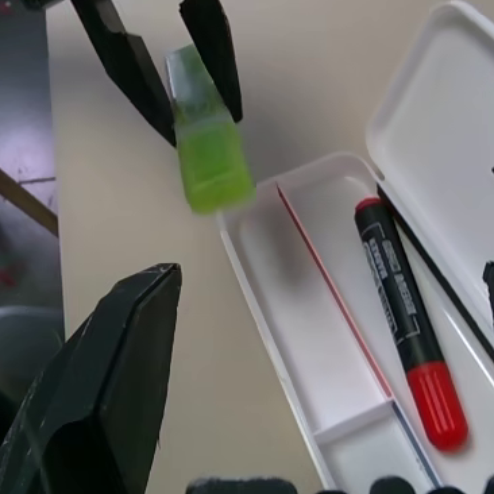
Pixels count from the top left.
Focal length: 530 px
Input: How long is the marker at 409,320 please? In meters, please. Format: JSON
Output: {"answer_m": 0.124}
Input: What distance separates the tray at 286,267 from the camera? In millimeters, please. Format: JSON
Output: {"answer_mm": 264}
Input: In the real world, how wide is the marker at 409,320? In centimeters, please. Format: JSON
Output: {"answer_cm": 1.7}
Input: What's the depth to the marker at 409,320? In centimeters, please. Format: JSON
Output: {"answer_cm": 22.8}
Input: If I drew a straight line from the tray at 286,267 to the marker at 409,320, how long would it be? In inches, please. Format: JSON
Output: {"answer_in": 2.6}
